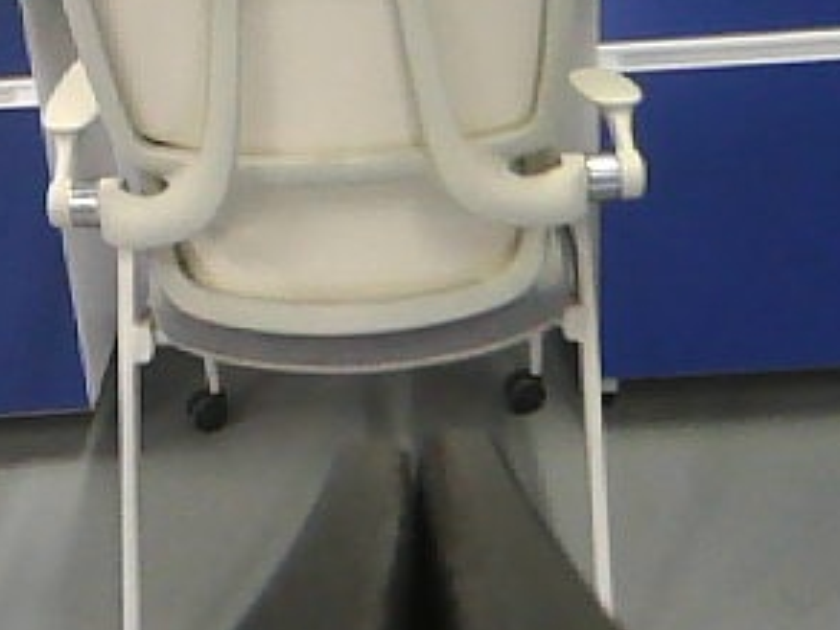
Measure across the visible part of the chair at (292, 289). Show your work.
Real span ~ 49.1 cm
Opposite edges: (115, 309), (596, 255)
Span in the image = sqrt((596 - 115)**2 + (309 - 255)**2) = 484 px
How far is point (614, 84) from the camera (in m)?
1.390
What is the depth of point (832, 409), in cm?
187.2
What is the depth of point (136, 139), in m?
1.243
